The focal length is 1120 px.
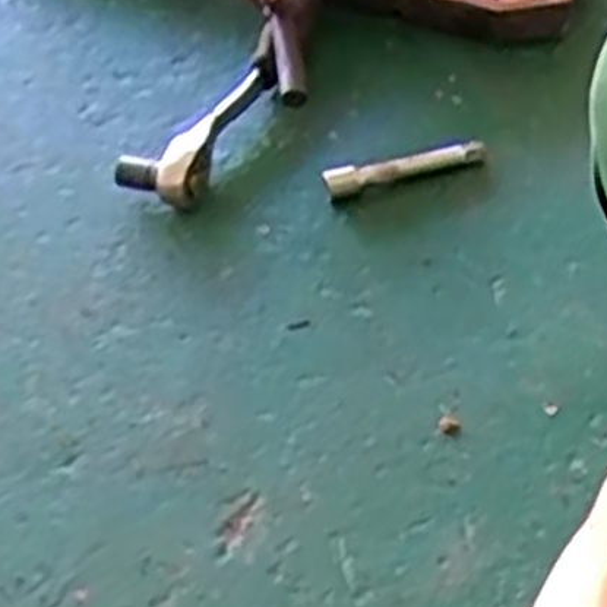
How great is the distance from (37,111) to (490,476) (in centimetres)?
47.7

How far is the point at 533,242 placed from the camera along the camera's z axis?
2.603 ft

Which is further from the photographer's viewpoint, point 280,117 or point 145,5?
point 145,5

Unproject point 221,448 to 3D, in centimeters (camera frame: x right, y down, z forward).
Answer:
(-5.1, 9.2, 71.7)

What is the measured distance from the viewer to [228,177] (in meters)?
0.858

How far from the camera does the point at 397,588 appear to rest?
2.149 feet

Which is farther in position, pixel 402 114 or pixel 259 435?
pixel 402 114

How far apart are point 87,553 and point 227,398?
0.432ft

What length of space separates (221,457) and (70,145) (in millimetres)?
308

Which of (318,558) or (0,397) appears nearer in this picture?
(318,558)

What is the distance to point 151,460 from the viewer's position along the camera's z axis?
720 millimetres

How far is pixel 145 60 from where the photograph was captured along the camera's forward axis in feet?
3.099

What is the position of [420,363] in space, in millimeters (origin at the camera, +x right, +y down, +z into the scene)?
(79, 40, 743)

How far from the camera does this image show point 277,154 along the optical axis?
872 millimetres

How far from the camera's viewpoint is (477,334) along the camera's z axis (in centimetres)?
75.6

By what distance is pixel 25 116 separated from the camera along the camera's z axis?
91.8cm

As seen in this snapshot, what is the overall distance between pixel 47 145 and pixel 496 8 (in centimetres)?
37.4

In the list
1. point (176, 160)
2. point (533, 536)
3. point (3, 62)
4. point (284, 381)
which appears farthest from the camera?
point (3, 62)

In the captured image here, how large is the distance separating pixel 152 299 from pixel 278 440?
0.496 feet

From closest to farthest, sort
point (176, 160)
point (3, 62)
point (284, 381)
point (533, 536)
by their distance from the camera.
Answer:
point (533, 536) → point (284, 381) → point (176, 160) → point (3, 62)

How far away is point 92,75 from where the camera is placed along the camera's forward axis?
3.094 feet

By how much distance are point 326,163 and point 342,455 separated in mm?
245

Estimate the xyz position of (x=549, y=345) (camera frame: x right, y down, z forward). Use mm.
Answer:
(165, 29, 740)
